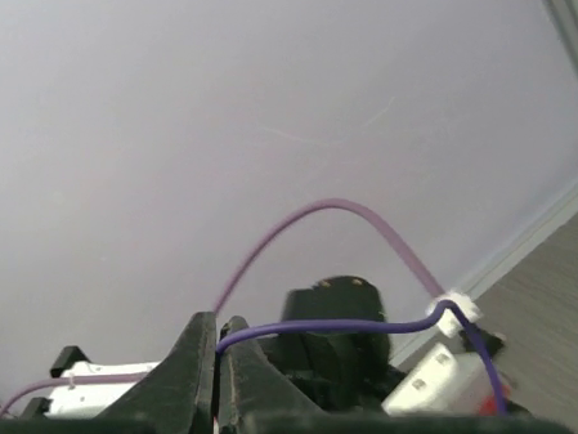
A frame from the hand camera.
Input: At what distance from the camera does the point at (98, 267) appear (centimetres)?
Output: 76.5 cm.
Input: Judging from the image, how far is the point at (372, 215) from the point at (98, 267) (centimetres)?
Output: 42.2 cm.
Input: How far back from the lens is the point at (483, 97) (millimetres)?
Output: 909 mm.
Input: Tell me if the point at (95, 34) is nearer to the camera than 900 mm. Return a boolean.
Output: True
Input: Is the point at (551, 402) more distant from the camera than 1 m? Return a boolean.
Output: False
